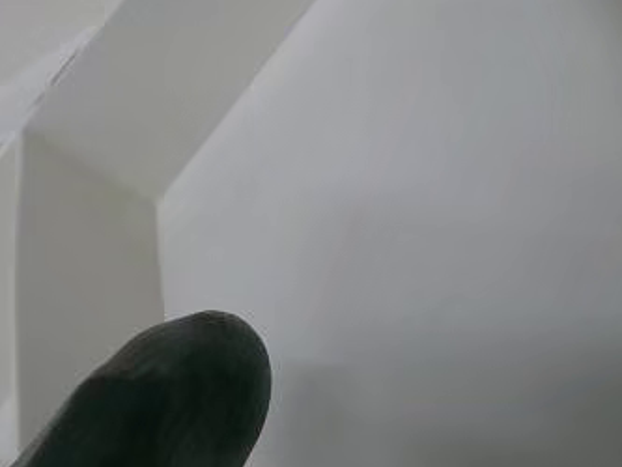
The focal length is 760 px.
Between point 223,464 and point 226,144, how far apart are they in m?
0.110

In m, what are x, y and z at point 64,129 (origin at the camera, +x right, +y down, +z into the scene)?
(-0.055, -0.023, 0.182)

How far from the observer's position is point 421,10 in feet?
0.555

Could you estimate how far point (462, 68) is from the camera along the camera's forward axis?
0.154 m

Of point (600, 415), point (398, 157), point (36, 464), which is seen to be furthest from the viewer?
point (398, 157)

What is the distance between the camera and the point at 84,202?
17.7 cm

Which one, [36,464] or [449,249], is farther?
[449,249]

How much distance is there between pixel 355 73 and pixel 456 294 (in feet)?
0.216

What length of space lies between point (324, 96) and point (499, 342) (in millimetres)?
79

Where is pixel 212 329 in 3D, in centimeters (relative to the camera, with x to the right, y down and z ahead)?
(-1.2, 1.2, 9.5)

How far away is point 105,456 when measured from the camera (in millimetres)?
66

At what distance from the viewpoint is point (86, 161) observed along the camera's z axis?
7.21 inches

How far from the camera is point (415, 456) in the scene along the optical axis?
0.116 m

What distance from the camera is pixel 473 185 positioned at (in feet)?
0.448

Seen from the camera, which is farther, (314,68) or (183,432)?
(314,68)

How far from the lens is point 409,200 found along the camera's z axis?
144 mm

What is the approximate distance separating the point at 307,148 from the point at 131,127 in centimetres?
4.3

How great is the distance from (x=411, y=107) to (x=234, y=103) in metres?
0.052

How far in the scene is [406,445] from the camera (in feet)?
0.385

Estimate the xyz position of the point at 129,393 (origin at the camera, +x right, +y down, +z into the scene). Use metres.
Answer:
(-0.017, 0.015, 0.074)

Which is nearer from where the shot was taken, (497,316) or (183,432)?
(183,432)

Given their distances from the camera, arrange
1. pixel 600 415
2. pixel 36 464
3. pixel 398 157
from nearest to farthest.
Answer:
pixel 36 464, pixel 600 415, pixel 398 157
